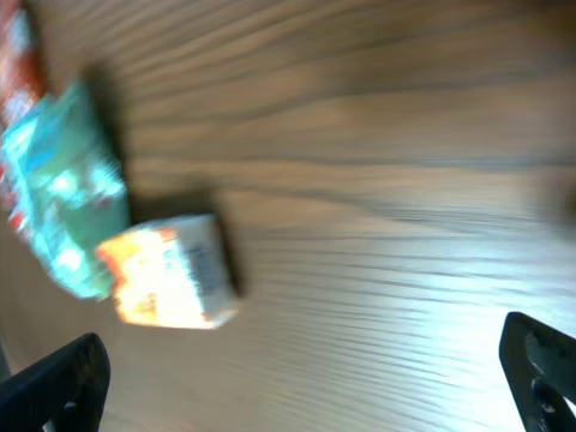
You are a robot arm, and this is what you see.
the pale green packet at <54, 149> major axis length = 10.7cm.
